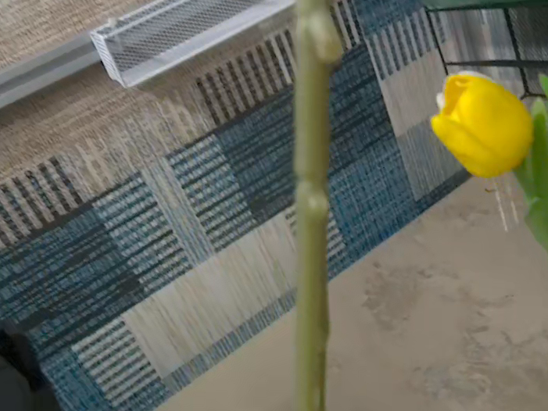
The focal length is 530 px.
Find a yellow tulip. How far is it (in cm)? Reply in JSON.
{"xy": [485, 130], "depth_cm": 21.9}
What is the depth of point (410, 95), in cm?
81.1
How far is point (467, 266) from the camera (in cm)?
65.8
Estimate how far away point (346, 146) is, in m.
0.783
